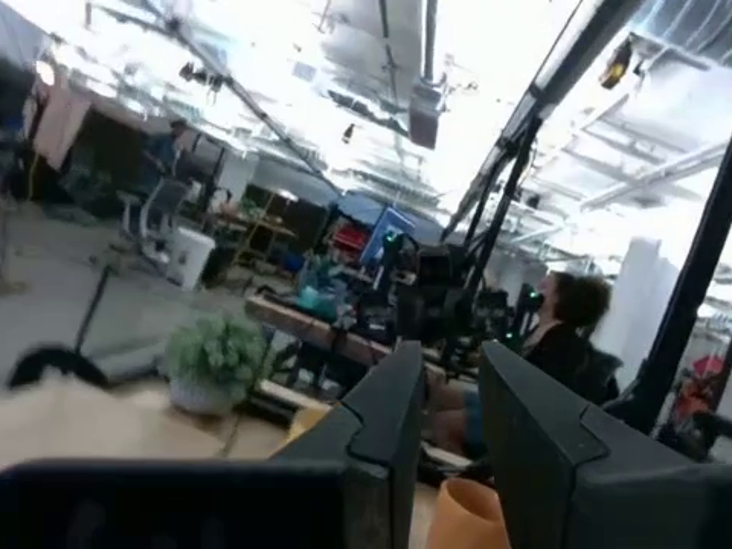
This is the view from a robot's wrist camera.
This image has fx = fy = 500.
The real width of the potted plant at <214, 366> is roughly 5 inches.
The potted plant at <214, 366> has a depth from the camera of 25 inches.
